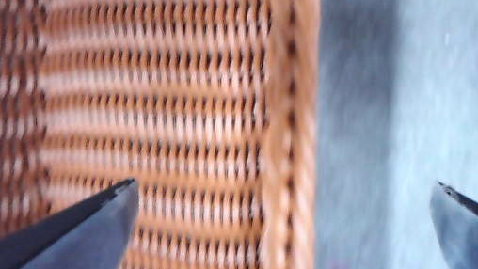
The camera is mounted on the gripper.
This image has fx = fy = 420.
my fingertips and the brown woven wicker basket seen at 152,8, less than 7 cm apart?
No
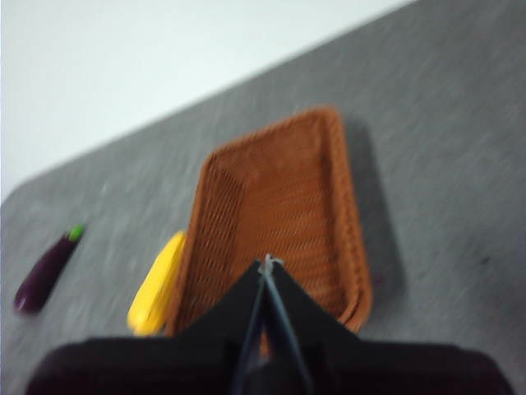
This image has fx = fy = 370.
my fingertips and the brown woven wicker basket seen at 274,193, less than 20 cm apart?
No
